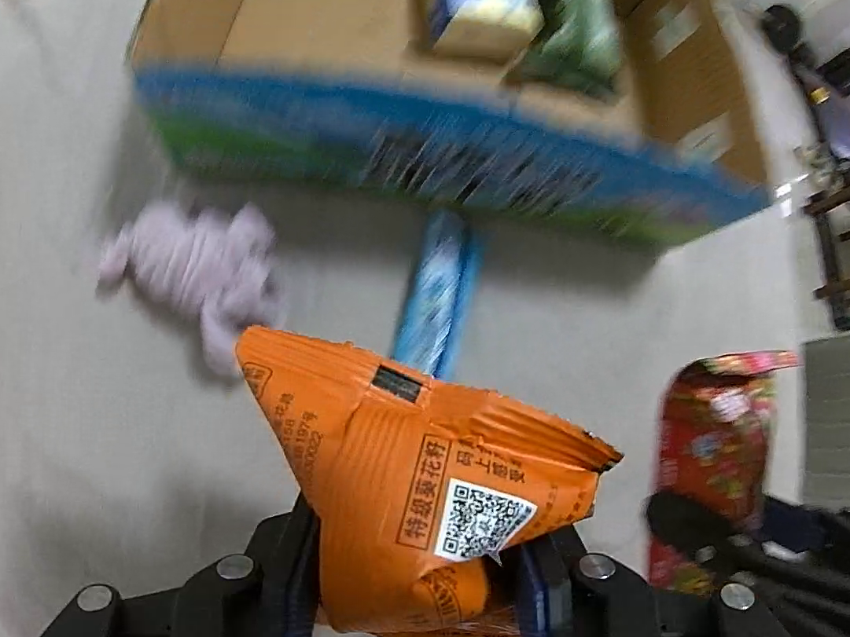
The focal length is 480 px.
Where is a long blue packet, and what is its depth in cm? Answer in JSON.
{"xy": [439, 294], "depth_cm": 24.3}
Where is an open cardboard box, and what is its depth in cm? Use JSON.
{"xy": [699, 58], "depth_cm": 25.8}
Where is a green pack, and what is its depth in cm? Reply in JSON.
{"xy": [578, 30], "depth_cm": 26.5}
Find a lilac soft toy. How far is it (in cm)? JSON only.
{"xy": [195, 266], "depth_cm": 21.0}
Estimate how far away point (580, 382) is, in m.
0.262
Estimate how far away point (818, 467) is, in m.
0.656
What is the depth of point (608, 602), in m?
0.065
